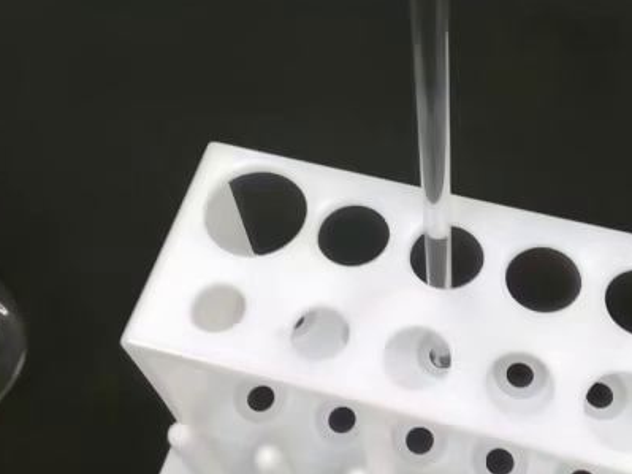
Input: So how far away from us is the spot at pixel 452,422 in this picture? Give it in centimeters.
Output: 25.6 centimeters.
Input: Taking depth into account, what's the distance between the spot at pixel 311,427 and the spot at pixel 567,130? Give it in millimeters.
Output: 166 millimeters.
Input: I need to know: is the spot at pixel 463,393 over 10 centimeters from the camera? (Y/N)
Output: Y.
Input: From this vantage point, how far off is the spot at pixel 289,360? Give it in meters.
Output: 0.268 meters.
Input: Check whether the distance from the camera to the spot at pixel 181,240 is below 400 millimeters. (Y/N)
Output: Y.
